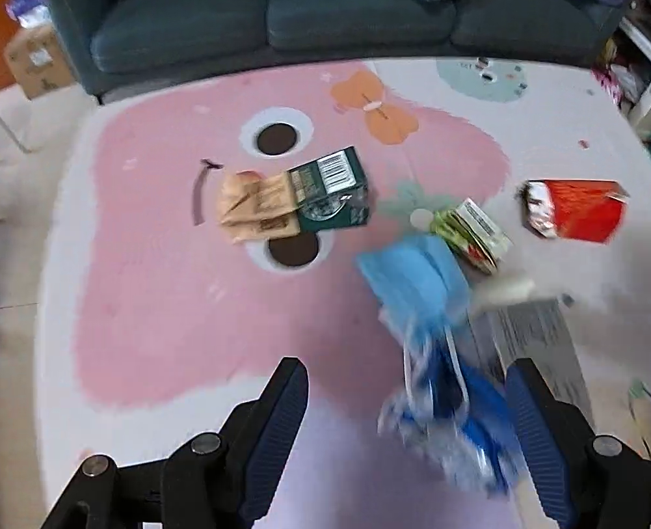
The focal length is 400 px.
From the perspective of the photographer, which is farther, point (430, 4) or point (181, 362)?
point (430, 4)

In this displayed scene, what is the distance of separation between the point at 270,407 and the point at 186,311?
0.205 meters

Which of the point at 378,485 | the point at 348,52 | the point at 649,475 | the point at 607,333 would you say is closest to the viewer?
the point at 649,475

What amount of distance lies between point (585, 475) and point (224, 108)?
1.322 ft

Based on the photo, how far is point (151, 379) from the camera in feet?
0.853

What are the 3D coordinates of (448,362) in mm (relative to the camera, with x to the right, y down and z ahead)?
(70, 58, 220)

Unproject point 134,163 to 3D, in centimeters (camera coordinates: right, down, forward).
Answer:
(-18.7, -9.4, 34.7)

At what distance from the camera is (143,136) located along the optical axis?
1.190 feet

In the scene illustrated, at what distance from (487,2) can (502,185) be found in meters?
1.060

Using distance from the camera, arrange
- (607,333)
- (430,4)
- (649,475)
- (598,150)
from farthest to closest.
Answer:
(430,4) > (598,150) > (607,333) > (649,475)

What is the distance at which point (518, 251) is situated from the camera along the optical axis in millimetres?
299

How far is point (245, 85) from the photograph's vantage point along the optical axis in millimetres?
391

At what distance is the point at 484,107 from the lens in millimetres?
376

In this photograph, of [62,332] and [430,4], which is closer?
[62,332]

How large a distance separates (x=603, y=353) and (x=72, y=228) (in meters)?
0.471

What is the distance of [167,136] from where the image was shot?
361mm

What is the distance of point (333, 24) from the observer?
100.7cm

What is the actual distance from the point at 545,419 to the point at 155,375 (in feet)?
0.838

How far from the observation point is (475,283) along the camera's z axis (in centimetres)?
28.7

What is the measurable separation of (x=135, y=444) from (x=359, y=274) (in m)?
0.208

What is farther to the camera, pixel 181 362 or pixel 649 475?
pixel 181 362

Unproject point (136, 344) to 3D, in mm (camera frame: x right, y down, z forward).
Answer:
(-143, 58, 271)

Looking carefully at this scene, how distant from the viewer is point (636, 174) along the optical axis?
34.0cm
